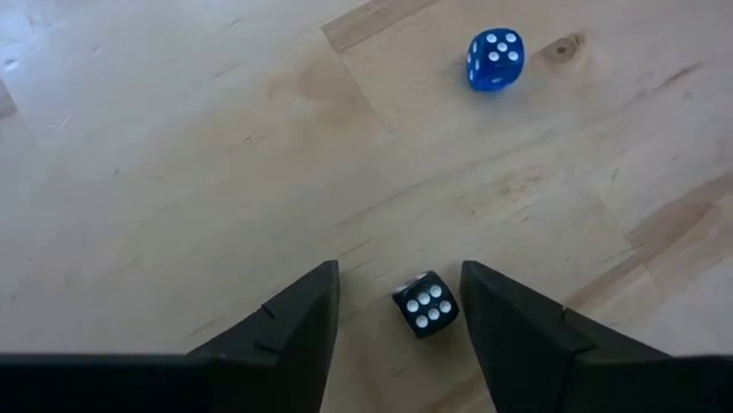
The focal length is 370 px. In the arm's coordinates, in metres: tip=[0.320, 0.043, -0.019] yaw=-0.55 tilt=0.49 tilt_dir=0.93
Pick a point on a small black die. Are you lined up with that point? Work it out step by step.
Small black die: pixel (426, 304)
Where the gripper would land: (403, 274)
Gap right in the image ≈ 0.004 m
Gap up in the image ≈ -0.008 m
Image right, in the arm's axes = (cos(yaw), sin(yaw)) = (cos(-0.55), sin(-0.55)) = (0.853, -0.523)
Image up, in the arm's axes = (-sin(yaw), cos(yaw)) = (0.523, 0.853)
Move = gap right × image right + gap up × image up = 0.004 × (0.853, -0.523) + (-0.008) × (0.523, 0.853) = (-0.001, -0.009) m
Target = tip + move = (0.320, 0.043) + (-0.001, -0.009) = (0.319, 0.034) m
Distance to move = √((-0.001)² + (-0.009)²) = 0.009 m
Lined up (within 0.02 m)? 0.009 < 0.02, so yes
